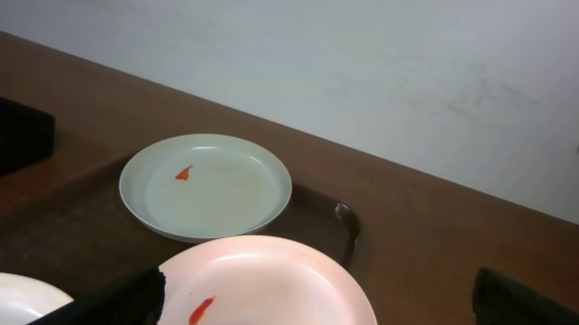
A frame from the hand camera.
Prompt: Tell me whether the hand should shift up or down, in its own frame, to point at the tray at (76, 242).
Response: down

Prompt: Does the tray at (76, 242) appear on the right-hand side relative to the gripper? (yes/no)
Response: no

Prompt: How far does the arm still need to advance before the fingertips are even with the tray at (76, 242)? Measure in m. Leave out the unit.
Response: 0.161

